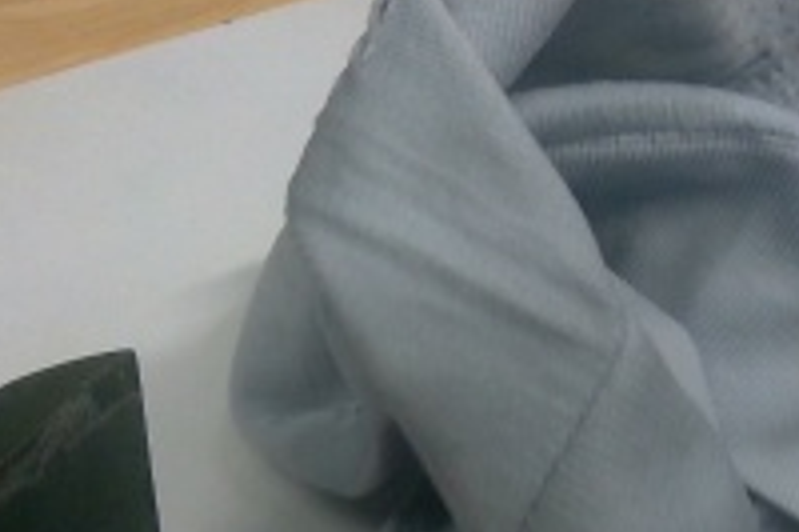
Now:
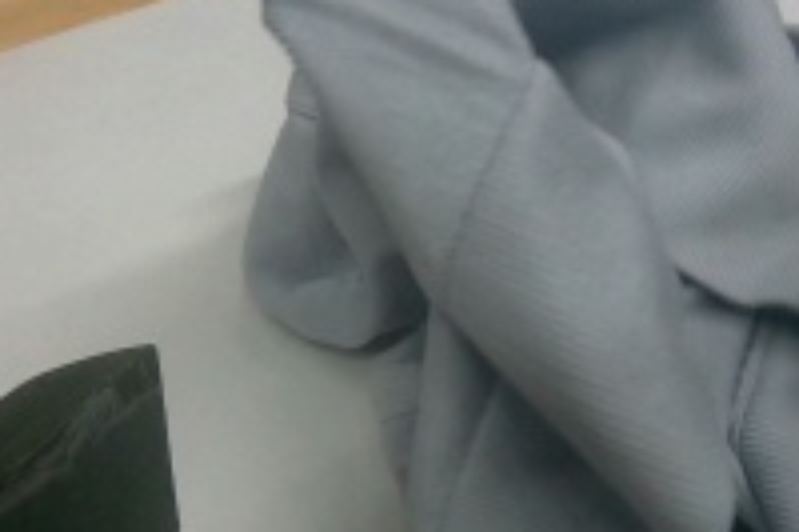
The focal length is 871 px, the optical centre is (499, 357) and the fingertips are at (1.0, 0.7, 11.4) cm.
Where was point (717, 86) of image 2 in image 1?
[798, 278]
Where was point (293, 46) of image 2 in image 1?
[328, 284]
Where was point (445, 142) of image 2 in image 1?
[514, 418]
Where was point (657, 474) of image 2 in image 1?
out of view
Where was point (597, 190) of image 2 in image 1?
[686, 463]
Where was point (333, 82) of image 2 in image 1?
[379, 334]
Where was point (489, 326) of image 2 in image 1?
out of view
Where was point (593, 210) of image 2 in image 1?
[681, 490]
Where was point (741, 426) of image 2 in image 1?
out of view
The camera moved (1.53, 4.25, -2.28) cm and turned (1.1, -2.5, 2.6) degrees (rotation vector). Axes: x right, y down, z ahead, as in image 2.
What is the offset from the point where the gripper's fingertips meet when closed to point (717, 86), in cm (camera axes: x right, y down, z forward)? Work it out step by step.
Match in image 1: (798, 278)
Lens distortion: small
With the camera's turn undone = (798, 278) rotated by (-1.1, 2.5, -2.6) degrees = (837, 279)
Disparity in y = 279 - 86 = 193 px
Pixels from centre = 279 - 357 = -78 px
Depth = (focal length * move down - pixels from centre * move ahead) / disparity = (871 * 4.25 - (-78) * (-2.28)) / 193 = (3701.75 - 177.84) / 193 = 3523.91 / 193 = 18.3 cm
Right of the camera = (x - centre x) * depth / focal length = (717 - 499) * 18.3 / 871 = 4.6 cm
Down from the camera = (y - centre y) * depth / focal length = (86 - 357) * 18.3 / 871 = -5.7 cm
Offset = (right, down, depth) - fingertips = (4.6, -5.7, 18.3) - (1.0, 0.7, 11.4) = (3.6, -6.4, 6.9) cm
Would closing now pinch that exact spot? no
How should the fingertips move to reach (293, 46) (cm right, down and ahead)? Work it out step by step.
Match in image 1: (328, 284)
Lens distortion: small
With the camera's turn undone = (328, 284) rotated by (-1.1, 2.5, -2.6) degrees = (365, 308)
Disparity in y = 308 - 46 = 262 px
Pixels from centre = 308 - 357 = -49 px
Depth = (focal length * move down - pixels from centre * move ahead) / disparity = (871 * 4.25 - (-49) * (-2.28)) / 262 = (3701.75 - 111.72) / 262 = 3590.03 / 262 = 13.7 cm
Right of the camera = (x - centre x) * depth / focal length = (293 - 499) * 13.7 / 871 = -3.2 cm
Down from the camera = (y - centre y) * depth / focal length = (46 - 357) * 13.7 / 871 = -4.9 cm
Offset = (right, down, depth) - fingertips = (-3.2, -4.9, 13.7) - (1.0, 0.7, 11.4) = (-4.2, -5.6, 2.3) cm
Would closing now pinch that exact spot? no
